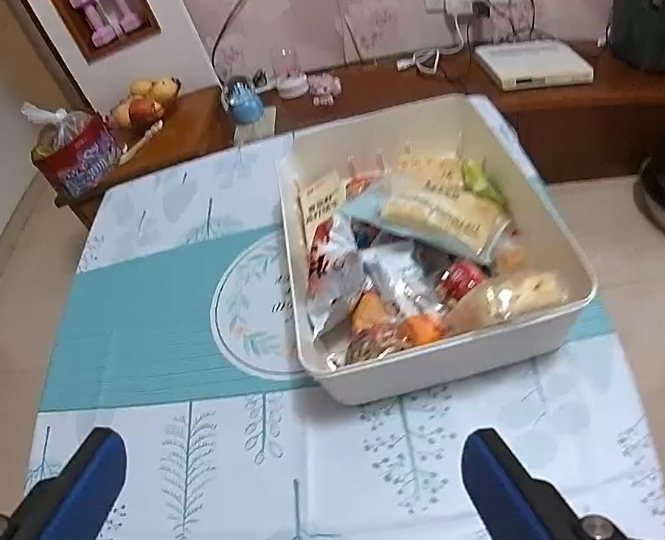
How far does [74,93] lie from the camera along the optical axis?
2.583 meters

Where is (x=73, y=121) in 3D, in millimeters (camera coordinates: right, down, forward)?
(-719, -437, 1078)

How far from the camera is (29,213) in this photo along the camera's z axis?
215.6 centimetres

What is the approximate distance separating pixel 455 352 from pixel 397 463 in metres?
0.108

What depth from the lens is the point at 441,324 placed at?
0.358m

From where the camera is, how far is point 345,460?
36.1cm

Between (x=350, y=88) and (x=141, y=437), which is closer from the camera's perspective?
(x=141, y=437)

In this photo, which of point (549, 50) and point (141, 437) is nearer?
point (141, 437)

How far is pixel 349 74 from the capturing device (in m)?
1.401

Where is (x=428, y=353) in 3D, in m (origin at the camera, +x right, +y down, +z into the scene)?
(0.071, 0.060, 0.321)

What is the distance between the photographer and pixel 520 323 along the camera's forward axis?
1.024 feet

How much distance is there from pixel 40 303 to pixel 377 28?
1.718 metres

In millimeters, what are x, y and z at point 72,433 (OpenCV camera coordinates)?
(-301, 188, 437)

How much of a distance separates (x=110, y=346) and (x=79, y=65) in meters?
1.209

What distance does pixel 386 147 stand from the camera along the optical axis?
548mm

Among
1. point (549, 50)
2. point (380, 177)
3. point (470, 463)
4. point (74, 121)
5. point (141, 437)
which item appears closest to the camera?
point (470, 463)

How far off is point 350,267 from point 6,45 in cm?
294.9

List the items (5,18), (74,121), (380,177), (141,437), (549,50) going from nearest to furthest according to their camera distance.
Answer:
1. (141,437)
2. (380,177)
3. (74,121)
4. (549,50)
5. (5,18)

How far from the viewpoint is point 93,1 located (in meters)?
1.116

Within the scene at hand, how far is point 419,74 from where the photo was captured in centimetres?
130.6

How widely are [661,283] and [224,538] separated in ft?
4.361

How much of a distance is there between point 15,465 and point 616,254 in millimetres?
2095
